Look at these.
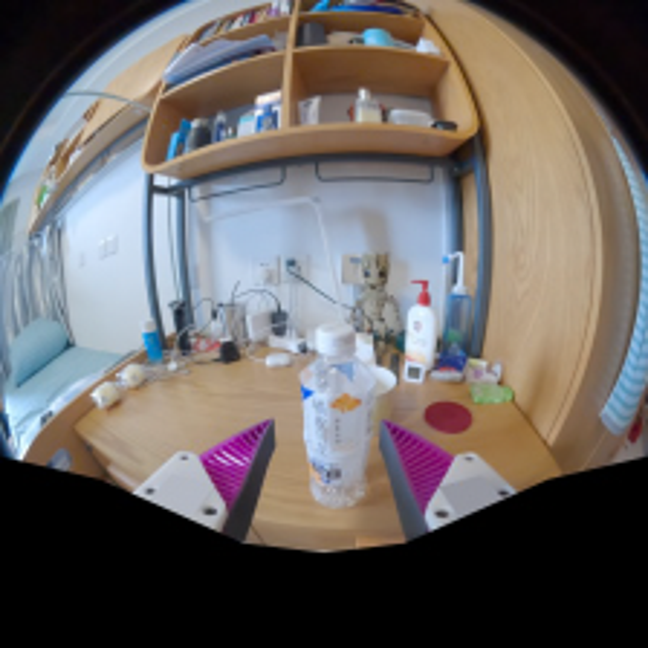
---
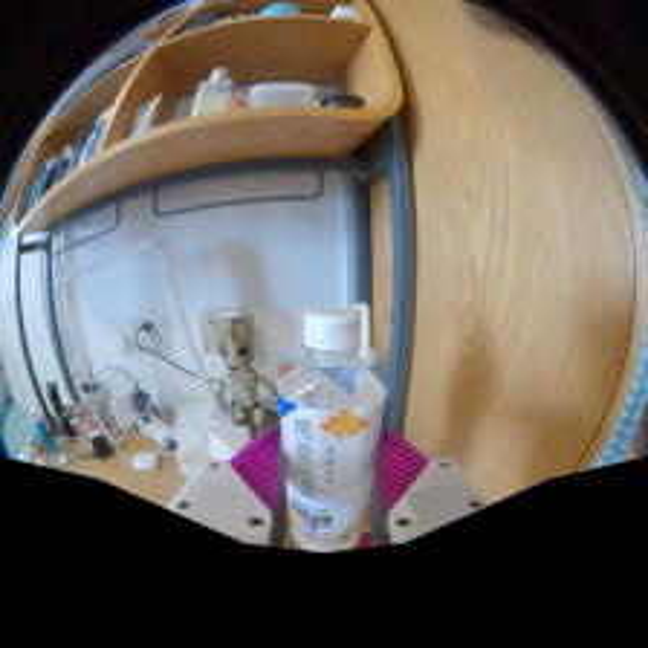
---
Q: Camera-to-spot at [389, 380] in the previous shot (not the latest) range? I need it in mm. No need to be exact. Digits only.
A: 363
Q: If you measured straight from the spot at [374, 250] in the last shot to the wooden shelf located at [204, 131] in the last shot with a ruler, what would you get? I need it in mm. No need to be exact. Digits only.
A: 367
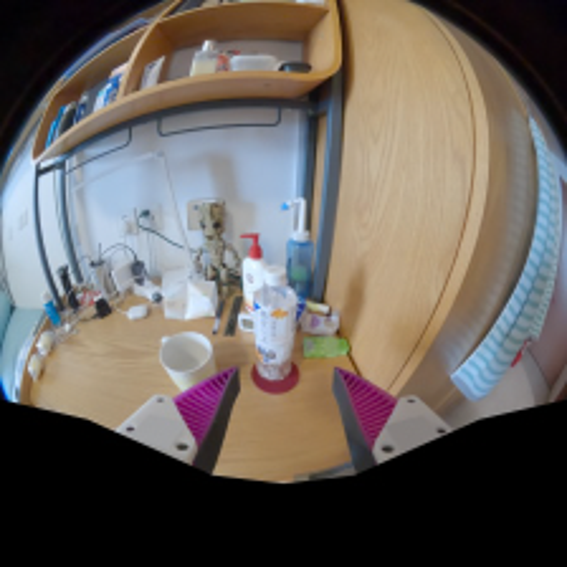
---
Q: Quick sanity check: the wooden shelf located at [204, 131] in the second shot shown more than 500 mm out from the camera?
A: Nope.
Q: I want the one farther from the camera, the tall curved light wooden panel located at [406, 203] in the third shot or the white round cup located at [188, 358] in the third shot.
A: white round cup
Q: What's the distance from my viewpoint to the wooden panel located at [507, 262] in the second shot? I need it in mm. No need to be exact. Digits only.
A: 180
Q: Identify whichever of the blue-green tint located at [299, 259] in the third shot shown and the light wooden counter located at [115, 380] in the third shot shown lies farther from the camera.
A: blue-green tint
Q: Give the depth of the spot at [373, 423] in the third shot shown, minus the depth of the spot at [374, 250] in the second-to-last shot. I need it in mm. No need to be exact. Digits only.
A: -394
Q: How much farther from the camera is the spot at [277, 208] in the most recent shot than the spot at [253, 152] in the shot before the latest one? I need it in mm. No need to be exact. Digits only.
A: 324
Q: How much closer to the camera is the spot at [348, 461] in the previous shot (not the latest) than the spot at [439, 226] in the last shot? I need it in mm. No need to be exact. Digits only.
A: 85
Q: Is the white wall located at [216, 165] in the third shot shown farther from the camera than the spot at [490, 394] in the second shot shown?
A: Yep.
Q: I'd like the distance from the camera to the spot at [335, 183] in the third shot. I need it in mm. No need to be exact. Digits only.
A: 410
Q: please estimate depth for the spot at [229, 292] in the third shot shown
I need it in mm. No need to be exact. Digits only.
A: 576
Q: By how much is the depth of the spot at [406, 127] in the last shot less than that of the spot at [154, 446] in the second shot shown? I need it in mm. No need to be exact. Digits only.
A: 189
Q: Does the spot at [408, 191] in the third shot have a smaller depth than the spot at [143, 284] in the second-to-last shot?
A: Yep.
